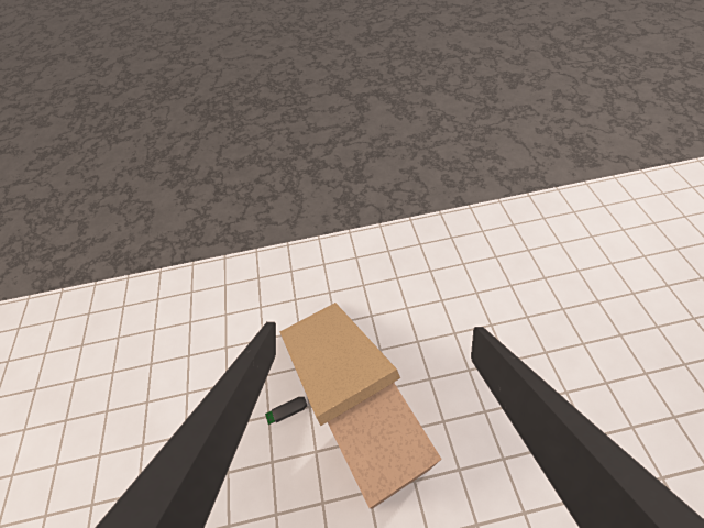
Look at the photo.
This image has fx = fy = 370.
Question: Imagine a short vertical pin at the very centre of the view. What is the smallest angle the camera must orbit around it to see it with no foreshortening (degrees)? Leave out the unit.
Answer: 56

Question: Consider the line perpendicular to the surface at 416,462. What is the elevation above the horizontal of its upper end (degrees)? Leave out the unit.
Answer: 90

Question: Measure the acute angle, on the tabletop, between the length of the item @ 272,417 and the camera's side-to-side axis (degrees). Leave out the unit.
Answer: 24

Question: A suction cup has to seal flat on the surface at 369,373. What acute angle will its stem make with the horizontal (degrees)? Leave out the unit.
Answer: 54

